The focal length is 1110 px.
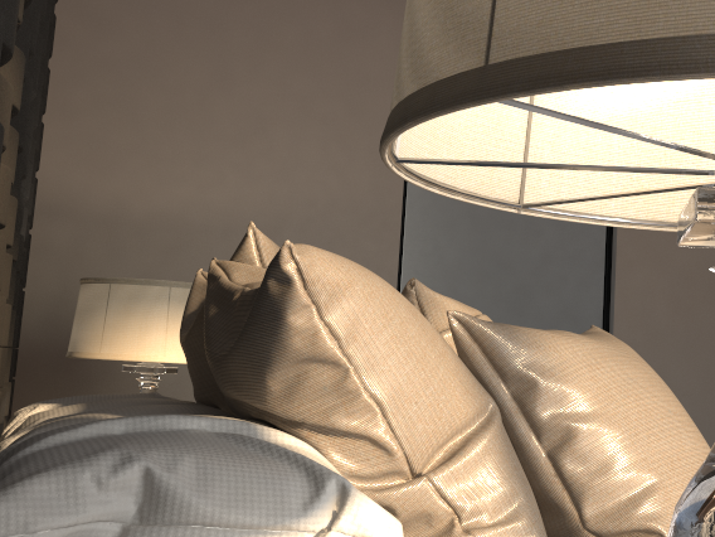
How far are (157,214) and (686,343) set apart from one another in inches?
92.8

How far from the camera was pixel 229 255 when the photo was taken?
4.43m

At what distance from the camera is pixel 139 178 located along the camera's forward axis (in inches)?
172

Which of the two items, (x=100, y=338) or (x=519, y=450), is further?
(x=100, y=338)

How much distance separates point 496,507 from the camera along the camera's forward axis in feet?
4.78

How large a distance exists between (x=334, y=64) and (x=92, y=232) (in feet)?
3.79

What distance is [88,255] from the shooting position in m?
4.31

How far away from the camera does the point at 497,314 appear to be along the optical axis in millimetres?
4739

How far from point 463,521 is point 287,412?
266 millimetres

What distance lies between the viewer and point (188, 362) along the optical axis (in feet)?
7.25

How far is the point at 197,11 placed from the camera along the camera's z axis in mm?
4469

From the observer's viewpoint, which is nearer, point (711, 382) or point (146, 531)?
point (146, 531)

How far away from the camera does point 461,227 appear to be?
15.5ft

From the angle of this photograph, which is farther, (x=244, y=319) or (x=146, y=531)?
(x=244, y=319)

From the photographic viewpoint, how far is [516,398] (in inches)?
62.1

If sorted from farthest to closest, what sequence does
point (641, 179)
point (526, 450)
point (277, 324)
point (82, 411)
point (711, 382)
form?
1. point (711, 382)
2. point (82, 411)
3. point (526, 450)
4. point (277, 324)
5. point (641, 179)

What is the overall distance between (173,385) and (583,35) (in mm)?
4024

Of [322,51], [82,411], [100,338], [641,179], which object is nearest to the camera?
[641,179]

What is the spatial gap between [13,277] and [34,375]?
56.2 inches

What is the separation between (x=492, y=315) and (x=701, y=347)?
1.01m

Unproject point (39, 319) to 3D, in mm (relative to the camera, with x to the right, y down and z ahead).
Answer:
(-1140, 180, 4260)

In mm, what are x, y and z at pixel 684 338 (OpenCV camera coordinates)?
(1472, 321, 4886)

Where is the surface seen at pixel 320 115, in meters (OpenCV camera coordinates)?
(-0.15, -0.62, 4.56)
